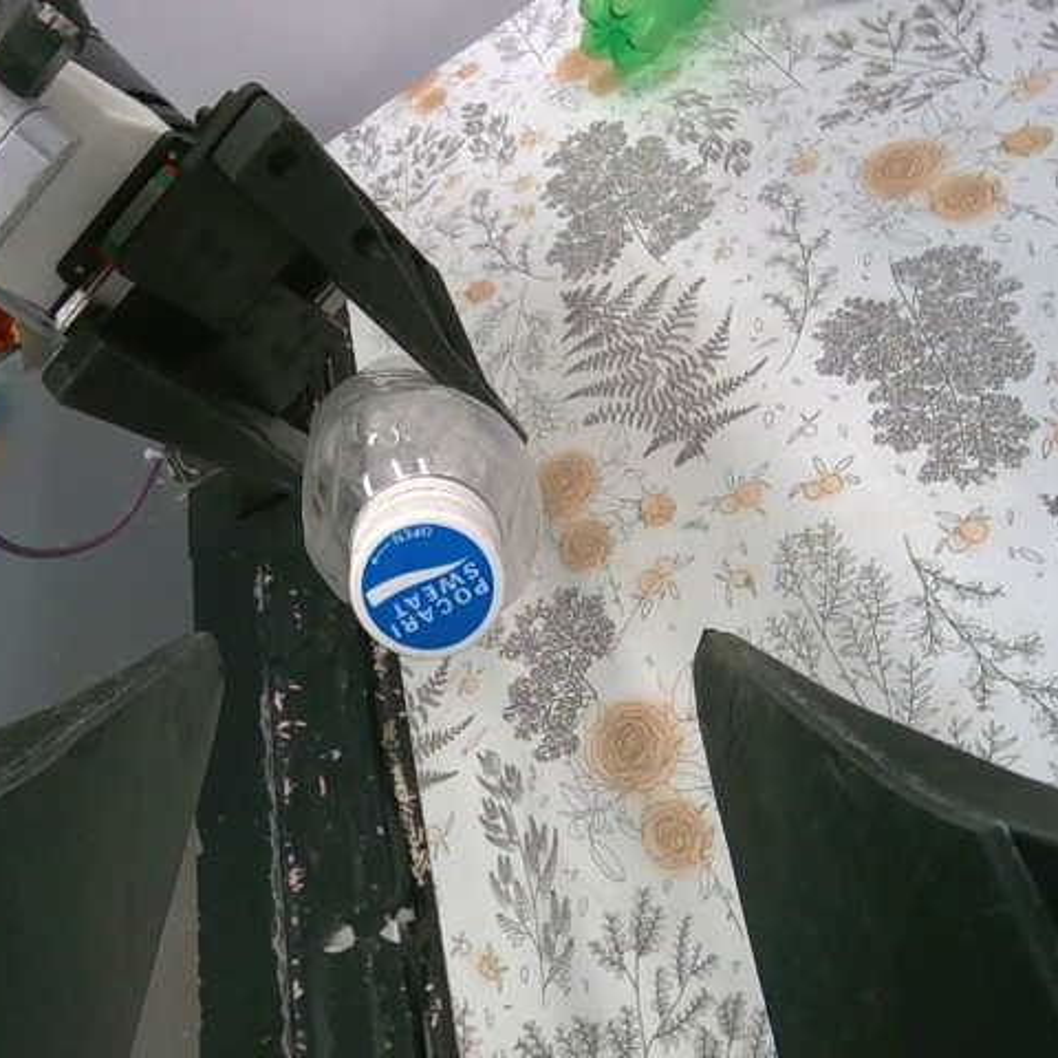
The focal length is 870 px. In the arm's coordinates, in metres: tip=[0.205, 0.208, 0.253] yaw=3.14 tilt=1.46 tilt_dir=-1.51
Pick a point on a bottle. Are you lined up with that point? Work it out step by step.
Bottle: pixel (424, 505)
Spot straight below the gripper: (763, 888)
Gap right in the image ≈ -0.003 m
Gap up in the image ≈ 0.026 m
Image right, in the arm's axes = (cos(yaw), sin(yaw)) = (cos(3.14), sin(3.14)) = (-1.000, 0.002)
Image up, in the arm's axes = (-sin(yaw), cos(yaw)) = (-0.002, -1.000)
Move = gap right × image right + gap up × image up = -0.003 × (-1.000, 0.002) + 0.026 × (-0.002, -1.000) = (0.003, -0.026) m
New position = tip + move = (0.205, 0.208) + (0.003, -0.026) = (0.208, 0.182) m
Distance to move = √(0.003² + (-0.026)²) = 0.026 m
Lined up (within 0.02 m)? 0.026 ≥ 0.02, so no
